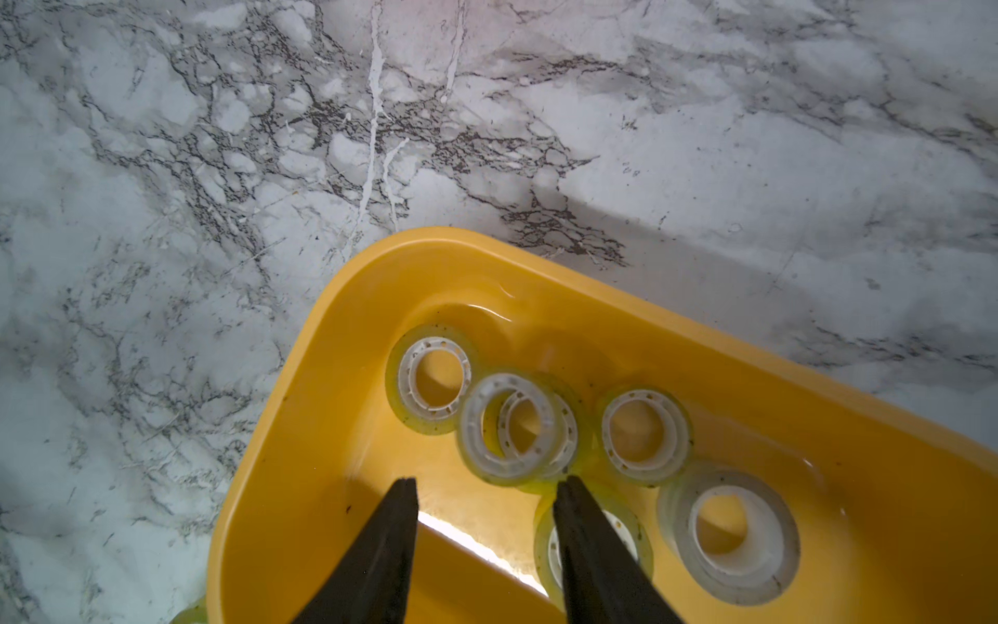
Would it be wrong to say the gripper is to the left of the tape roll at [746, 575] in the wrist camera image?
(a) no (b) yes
(a) no
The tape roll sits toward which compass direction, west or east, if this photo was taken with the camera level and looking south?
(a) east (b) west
(b) west
